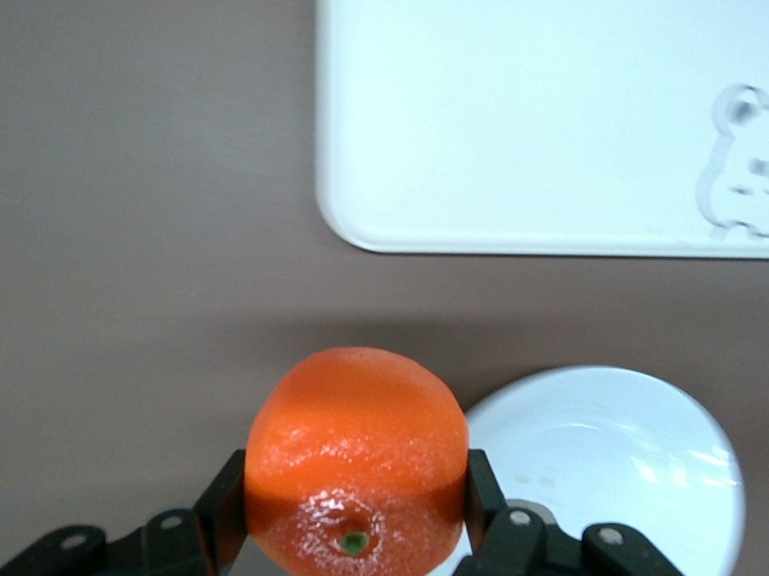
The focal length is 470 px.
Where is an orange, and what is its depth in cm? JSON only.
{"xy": [356, 450], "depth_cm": 12.1}
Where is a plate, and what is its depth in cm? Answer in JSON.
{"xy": [591, 443], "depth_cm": 31.3}
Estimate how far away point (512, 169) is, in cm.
28.6
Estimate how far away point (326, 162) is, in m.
0.272
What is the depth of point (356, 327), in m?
0.290
